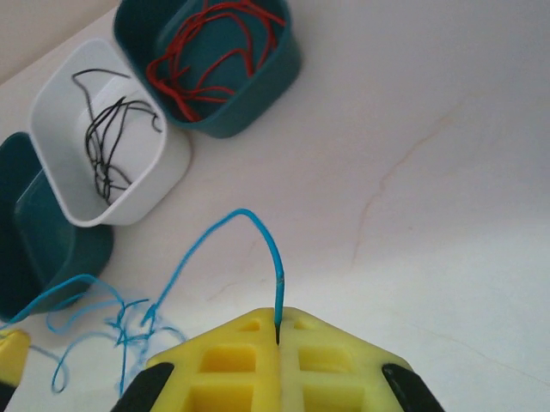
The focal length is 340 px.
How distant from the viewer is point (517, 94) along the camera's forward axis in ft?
0.91

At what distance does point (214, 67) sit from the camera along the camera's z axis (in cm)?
41.7

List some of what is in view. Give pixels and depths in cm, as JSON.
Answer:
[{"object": "knot", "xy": [121, 330], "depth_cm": 40.2}]

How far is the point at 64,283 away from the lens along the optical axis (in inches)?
15.16

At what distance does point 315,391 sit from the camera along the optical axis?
0.06 meters

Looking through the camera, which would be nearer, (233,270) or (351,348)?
(351,348)

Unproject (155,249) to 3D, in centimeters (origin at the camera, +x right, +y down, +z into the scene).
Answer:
(-14.2, 5.2, 40.5)

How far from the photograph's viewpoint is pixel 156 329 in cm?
38.2

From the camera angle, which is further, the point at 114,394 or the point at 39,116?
the point at 39,116

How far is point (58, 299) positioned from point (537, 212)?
0.49 m

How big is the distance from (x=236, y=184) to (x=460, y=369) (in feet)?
0.87

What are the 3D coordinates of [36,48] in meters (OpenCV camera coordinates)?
(-0.418, -0.278, 0.590)

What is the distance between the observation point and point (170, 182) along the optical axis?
0.39m

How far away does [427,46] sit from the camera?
317 mm

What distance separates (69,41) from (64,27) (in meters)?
0.02

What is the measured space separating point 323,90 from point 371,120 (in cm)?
6.3

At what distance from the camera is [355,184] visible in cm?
32.0

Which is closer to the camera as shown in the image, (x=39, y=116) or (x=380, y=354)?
(x=380, y=354)
